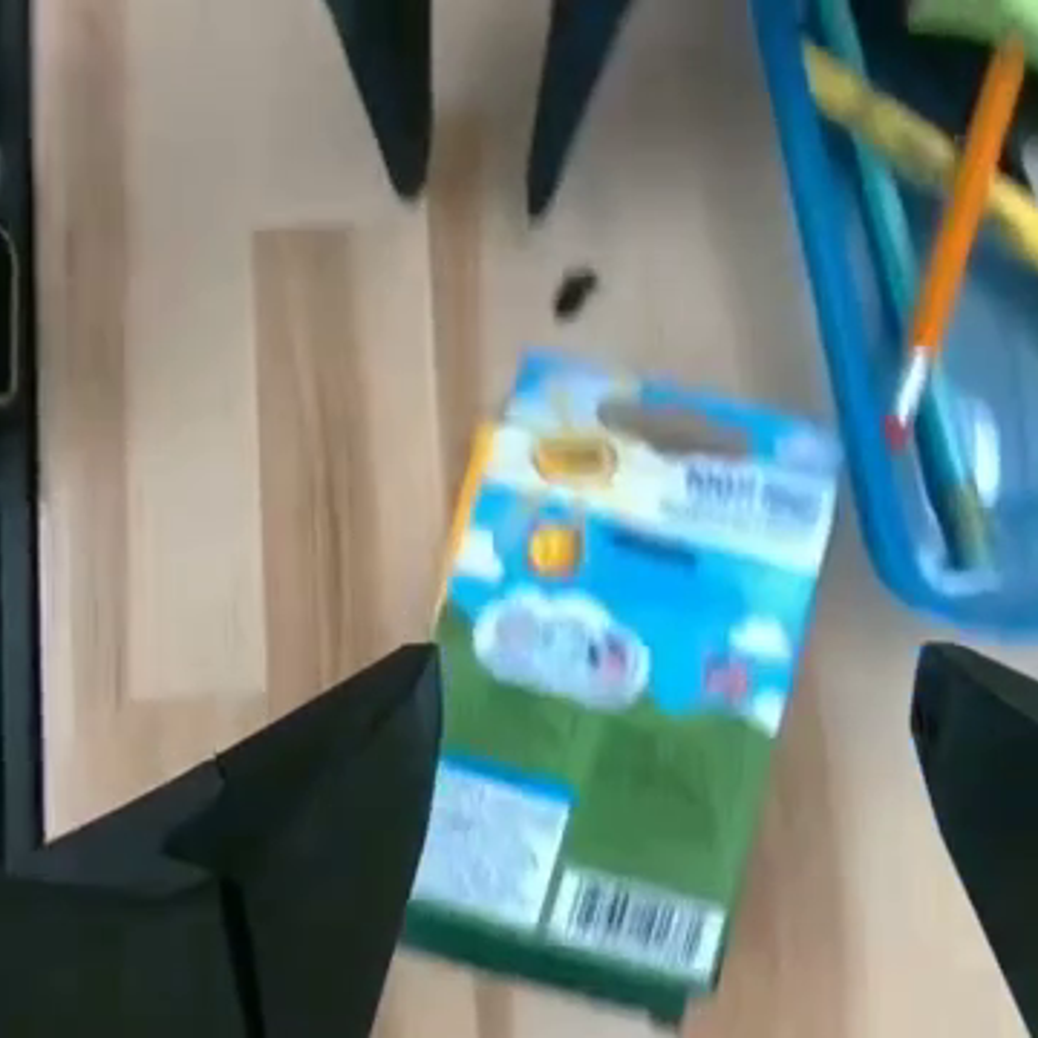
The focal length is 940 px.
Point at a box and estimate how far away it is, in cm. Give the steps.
Location: (647, 508)
Opposite edges: (530, 978), (676, 390)
Size in the image = sqrt((676 - 530)**2 + (978 - 390)**2) = 606 px
True size ~ 11.9 cm
Distance from the camera = focal length * true size / size in the image = 940 * 11.9 / 606 = 18.5 cm
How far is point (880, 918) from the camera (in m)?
0.202
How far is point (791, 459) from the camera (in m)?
0.190
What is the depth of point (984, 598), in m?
0.196
